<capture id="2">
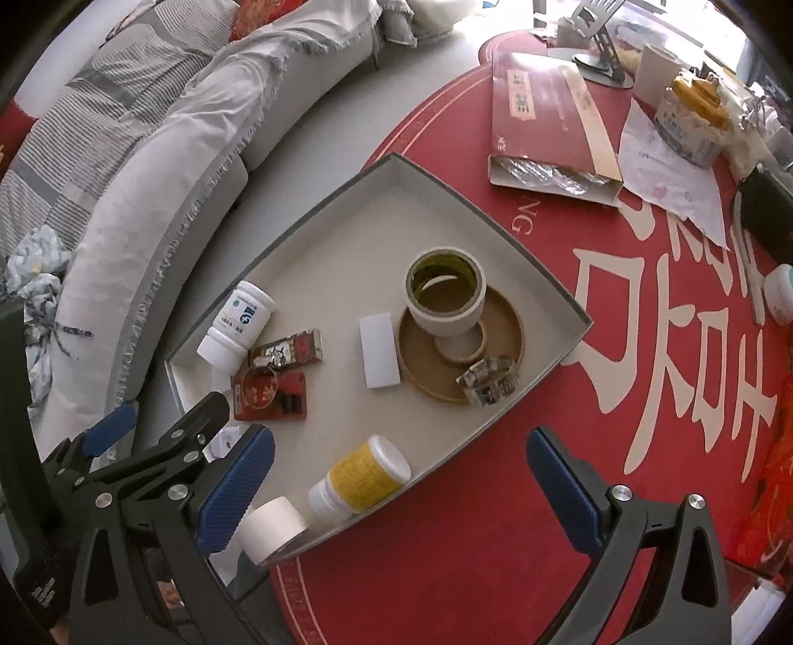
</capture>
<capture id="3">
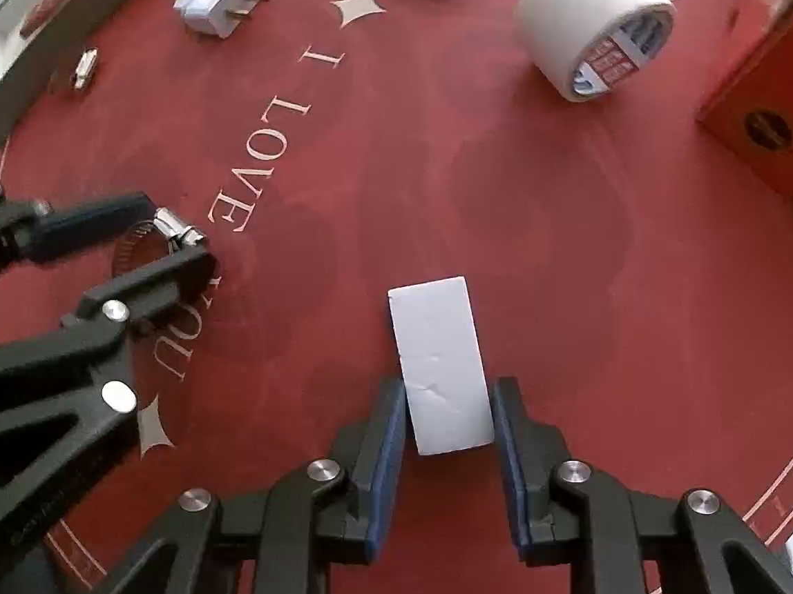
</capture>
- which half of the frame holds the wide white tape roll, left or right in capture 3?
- right
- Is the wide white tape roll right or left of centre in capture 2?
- left
